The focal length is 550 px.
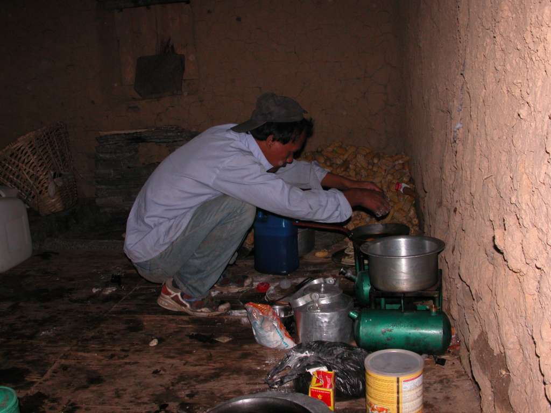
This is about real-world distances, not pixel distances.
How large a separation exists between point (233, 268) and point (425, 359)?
1818 millimetres

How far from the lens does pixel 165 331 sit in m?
3.15

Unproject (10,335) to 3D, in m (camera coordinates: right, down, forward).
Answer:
(-1.51, 0.74, 3.16)

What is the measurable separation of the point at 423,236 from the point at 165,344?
1.48 m

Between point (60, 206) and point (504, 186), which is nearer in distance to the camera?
point (504, 186)

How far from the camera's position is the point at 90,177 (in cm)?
596

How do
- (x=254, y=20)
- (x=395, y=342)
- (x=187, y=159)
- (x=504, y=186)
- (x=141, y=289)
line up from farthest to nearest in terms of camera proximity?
1. (x=254, y=20)
2. (x=141, y=289)
3. (x=187, y=159)
4. (x=395, y=342)
5. (x=504, y=186)

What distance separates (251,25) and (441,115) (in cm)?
281

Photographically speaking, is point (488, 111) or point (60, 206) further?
point (60, 206)

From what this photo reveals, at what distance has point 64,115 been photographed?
19.2ft

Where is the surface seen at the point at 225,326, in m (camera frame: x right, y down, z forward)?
(-0.29, 0.69, 3.18)

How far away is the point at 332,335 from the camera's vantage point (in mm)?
2783

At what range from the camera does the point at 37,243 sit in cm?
492

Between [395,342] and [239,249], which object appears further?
[239,249]

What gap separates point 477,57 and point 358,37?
10.1 feet

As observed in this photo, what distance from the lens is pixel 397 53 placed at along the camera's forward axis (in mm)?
5125

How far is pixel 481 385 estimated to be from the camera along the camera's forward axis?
2.25m

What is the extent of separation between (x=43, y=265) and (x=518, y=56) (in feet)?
12.8

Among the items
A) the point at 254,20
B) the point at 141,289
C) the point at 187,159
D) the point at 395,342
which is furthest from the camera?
the point at 254,20

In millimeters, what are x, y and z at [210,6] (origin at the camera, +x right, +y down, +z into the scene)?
(-634, -1940, 5375)

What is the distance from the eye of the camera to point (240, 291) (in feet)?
12.0

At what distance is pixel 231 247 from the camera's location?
11.2ft

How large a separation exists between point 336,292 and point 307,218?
50 centimetres
